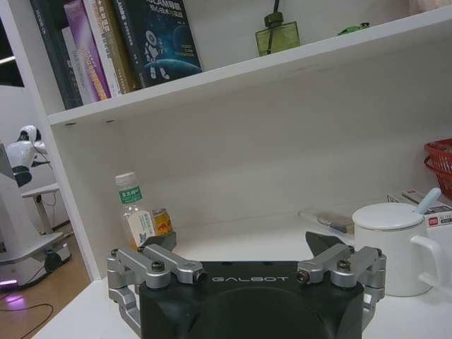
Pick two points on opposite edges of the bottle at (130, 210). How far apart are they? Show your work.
Real span ≈ 4.6 cm
Opposite edges: (122, 213), (146, 207)
Span in pixels = √((146 - 122)² + (213 - 207)²) = 25 px
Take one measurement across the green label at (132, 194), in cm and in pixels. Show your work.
Real span ≈ 3.8 cm
Opposite edges: (121, 198), (140, 192)
Span in pixels = √((140 - 121)² + (198 - 192)²) = 20 px
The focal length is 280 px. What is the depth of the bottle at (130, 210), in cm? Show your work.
Distance from the camera = focal length · real span / span in pixels = 280 · 4.6 / 25 = 51.5 cm
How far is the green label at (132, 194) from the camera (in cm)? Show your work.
Distance from the camera = focal length · real span / span in pixels = 280 · 3.8 / 20 = 53.2 cm
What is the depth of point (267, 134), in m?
0.67
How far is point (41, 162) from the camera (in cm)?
297.2
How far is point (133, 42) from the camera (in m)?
0.50
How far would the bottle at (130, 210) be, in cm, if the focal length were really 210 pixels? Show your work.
Distance from the camera = focal length · real span / span in pixels = 210 · 4.6 / 25 = 38.6 cm
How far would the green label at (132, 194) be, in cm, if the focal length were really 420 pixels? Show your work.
Distance from the camera = focal length · real span / span in pixels = 420 · 3.8 / 20 = 79.8 cm
